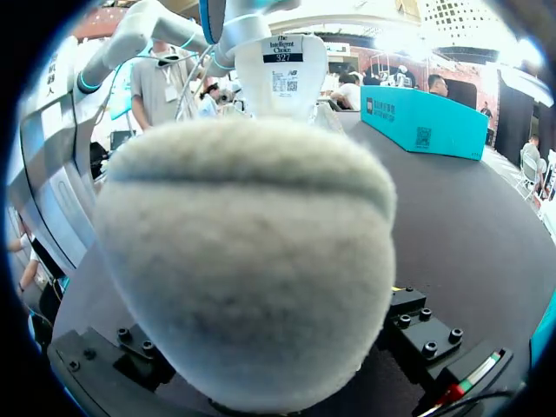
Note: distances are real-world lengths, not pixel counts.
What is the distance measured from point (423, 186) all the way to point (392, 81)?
198.06 inches

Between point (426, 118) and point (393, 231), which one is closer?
point (393, 231)

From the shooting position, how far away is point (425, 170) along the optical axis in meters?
0.253

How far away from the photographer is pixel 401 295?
0.220ft

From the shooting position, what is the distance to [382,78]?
3481 millimetres

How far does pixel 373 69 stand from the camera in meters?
3.760

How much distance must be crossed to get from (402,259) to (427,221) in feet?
0.234

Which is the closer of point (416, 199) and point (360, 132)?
point (416, 199)

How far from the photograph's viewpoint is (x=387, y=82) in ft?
11.018

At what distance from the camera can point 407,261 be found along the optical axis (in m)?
0.131

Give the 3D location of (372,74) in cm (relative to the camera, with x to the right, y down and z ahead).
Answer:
(238.3, -407.6, 378.8)

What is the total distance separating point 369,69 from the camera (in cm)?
390.8

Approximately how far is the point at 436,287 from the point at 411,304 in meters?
0.081

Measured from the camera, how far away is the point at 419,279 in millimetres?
115

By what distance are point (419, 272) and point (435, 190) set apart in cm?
15.8

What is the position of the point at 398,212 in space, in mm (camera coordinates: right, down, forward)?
(121, -1, 181)

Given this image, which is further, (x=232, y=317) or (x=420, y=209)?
(x=420, y=209)
